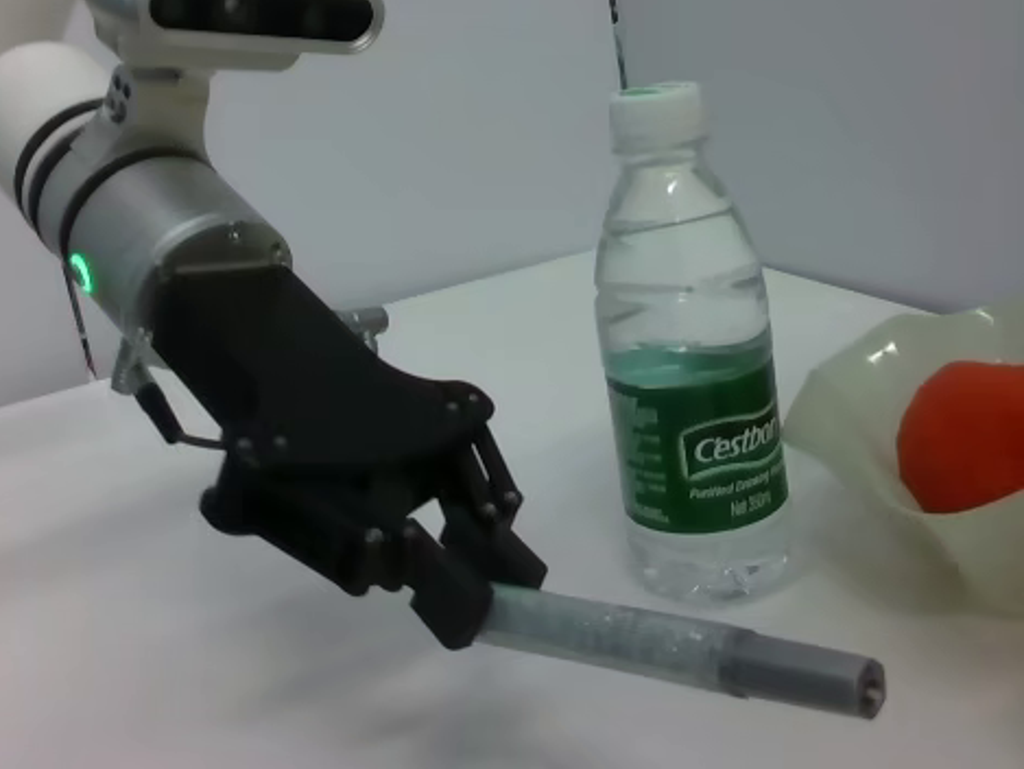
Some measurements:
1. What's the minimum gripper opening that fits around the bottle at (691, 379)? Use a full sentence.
The physical width of the bottle at (691, 379) comes out to 2.3 inches.
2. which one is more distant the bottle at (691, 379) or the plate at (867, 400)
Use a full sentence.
Between the bottle at (691, 379) and the plate at (867, 400), the one lying at greater depth is the plate.
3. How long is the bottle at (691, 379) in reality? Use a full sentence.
Along its longest axis, the bottle at (691, 379) measures 7.0 inches.
